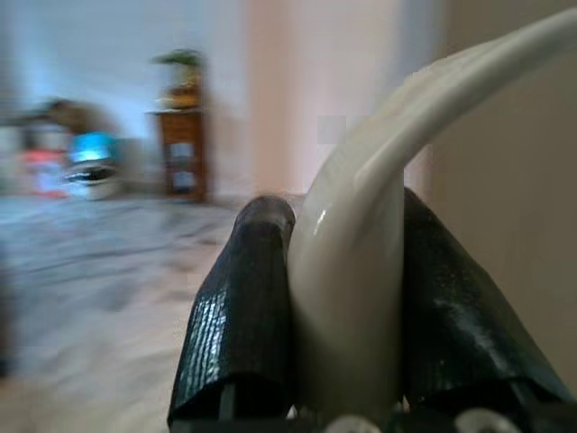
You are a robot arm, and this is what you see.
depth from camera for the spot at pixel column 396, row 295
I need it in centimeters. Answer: 6.0 centimeters
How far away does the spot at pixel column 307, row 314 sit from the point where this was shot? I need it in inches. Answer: 2.3 inches
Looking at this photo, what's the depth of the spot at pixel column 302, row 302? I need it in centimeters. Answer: 6.0 centimeters
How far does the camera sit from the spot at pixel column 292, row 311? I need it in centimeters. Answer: 6.1 centimeters
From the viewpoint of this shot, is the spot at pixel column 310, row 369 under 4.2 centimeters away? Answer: nope
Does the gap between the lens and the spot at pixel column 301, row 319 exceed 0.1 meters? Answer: nope
